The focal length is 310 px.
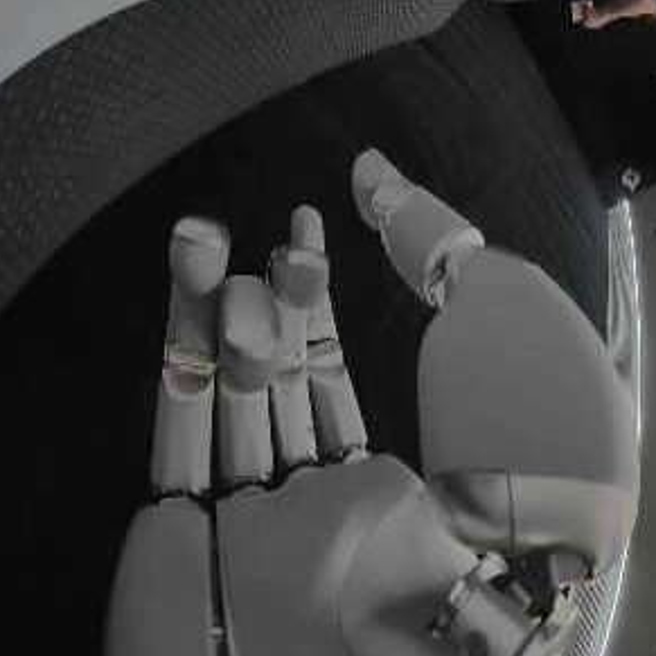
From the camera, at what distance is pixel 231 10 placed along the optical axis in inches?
6.67

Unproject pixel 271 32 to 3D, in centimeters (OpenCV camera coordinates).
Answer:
(-6.0, -21.6, 22.7)

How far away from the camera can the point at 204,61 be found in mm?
198

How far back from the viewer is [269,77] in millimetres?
291

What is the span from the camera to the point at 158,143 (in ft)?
0.77

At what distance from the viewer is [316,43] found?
0.30 metres

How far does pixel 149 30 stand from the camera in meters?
0.13

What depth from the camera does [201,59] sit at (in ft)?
0.63

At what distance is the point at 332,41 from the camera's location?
323 mm

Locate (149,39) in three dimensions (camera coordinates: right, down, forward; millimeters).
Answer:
(-119, -139, 140)

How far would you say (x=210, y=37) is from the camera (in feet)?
0.59
